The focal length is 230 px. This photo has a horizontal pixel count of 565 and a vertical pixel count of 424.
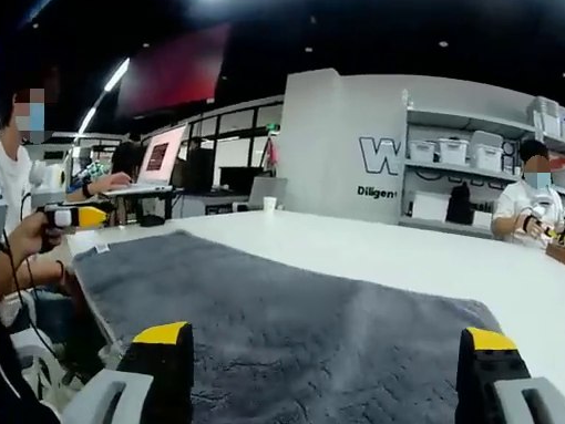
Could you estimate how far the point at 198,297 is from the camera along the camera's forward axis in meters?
0.289

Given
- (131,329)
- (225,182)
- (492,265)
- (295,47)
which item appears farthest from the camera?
(225,182)

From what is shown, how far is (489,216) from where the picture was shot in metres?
1.793

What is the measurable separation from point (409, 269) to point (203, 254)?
440 millimetres

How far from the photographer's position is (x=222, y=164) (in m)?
4.675

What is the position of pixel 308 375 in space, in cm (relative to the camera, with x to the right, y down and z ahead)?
(1.7, 13.5, 15.8)

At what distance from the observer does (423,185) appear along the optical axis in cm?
244.4

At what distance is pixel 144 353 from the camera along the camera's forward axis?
0.240 feet

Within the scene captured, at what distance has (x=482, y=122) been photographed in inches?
64.44

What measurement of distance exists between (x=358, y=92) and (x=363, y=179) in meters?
1.243

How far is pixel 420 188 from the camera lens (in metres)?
2.464

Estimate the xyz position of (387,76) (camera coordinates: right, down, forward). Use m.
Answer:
(1.343, -1.880, 2.571)

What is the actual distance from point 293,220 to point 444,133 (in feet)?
7.950

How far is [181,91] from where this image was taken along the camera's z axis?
734 mm

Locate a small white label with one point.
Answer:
(102,247)

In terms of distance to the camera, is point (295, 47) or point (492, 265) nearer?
point (492, 265)

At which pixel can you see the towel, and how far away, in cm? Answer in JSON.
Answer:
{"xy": [286, 334], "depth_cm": 22.1}

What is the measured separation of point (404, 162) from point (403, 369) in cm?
221.7

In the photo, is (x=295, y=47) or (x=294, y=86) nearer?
(x=295, y=47)
